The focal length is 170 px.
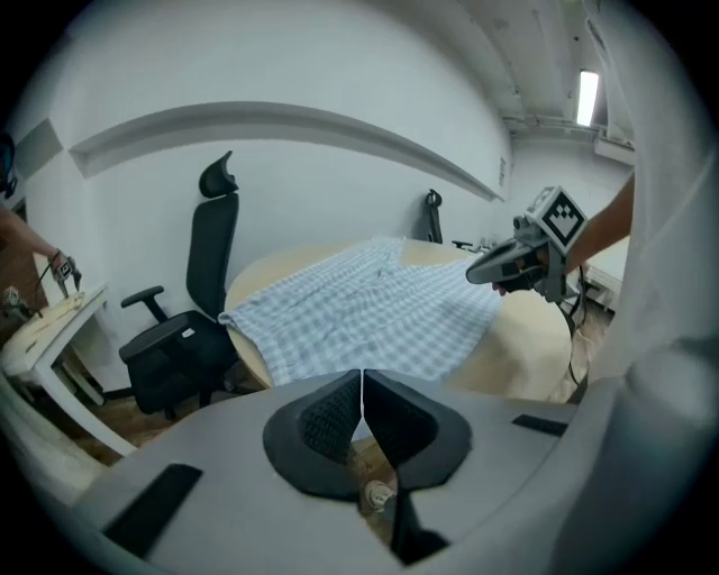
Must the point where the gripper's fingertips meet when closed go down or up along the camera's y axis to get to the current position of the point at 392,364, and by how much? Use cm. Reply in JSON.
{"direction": "down", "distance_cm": 3.8}

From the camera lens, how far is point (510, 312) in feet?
0.953

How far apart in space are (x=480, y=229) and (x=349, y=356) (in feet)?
11.730

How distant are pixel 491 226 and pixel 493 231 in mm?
232

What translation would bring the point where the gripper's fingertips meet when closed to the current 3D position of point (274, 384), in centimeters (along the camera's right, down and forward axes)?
(-10.0, 5.1, 4.4)

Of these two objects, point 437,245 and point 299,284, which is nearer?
point 299,284

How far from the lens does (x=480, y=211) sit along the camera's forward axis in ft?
8.270

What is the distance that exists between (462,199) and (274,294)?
8.724 ft

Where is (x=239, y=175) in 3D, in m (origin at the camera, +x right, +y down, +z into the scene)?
(-0.658, -0.601, 0.708)

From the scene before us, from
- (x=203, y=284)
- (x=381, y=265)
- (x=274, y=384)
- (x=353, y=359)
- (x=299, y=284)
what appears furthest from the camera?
(x=203, y=284)

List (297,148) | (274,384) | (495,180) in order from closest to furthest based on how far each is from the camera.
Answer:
(274,384)
(297,148)
(495,180)

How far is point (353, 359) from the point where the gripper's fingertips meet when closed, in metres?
0.088

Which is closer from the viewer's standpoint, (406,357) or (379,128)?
(406,357)

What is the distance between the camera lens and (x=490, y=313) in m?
0.289

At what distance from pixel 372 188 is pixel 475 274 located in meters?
1.243

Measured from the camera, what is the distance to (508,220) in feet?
9.808

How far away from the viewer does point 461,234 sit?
7.597 ft

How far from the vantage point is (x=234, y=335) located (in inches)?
8.51

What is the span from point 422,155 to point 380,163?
566 millimetres

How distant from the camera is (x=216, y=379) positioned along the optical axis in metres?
0.503

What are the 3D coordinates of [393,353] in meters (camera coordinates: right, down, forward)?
(0.041, 0.084, 0.204)

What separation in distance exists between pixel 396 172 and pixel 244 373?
1.873 metres

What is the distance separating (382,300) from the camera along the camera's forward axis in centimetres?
31.7

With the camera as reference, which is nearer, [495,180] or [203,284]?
[203,284]

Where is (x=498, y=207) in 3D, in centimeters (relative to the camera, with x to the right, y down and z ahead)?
(310.8, -180.6, 304.8)

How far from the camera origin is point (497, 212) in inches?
122.04

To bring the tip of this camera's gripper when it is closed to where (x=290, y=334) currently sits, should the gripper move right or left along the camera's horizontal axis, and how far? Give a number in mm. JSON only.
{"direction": "left", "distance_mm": 105}
